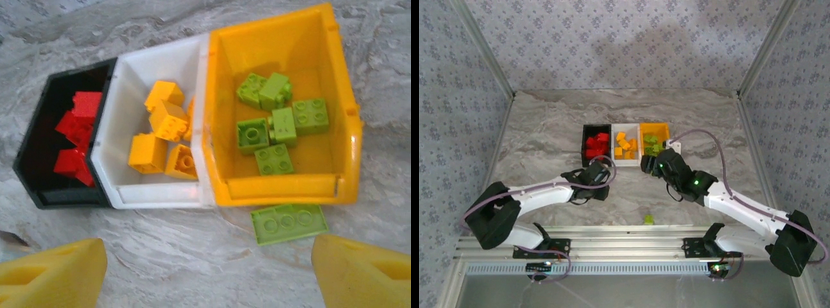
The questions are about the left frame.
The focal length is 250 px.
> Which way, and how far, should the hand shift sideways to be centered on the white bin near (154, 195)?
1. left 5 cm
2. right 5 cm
1
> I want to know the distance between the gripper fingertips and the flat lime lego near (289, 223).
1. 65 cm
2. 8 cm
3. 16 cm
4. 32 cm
3
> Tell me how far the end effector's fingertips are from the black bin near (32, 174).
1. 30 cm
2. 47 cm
1
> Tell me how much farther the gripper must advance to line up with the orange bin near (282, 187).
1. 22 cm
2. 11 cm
2
